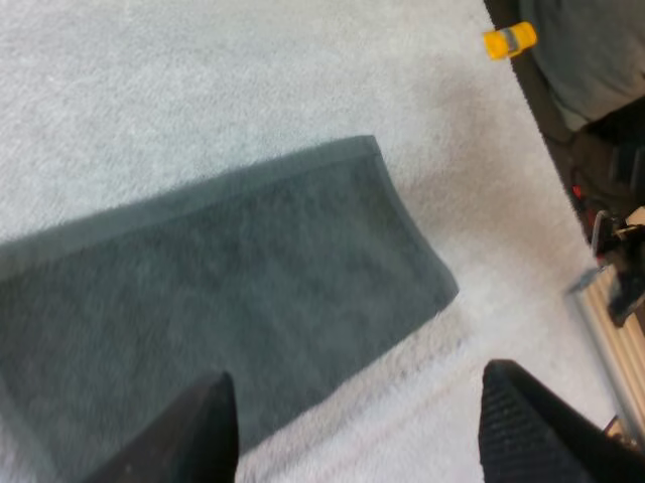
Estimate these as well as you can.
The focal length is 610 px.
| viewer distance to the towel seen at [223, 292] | 33.6cm |
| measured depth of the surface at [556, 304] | 56.2cm |
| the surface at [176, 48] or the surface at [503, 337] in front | the surface at [176, 48] |
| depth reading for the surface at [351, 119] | 44.2cm |
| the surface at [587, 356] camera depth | 57.1cm |
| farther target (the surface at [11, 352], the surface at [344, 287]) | the surface at [344, 287] |
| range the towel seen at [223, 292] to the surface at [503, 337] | 25.7cm |
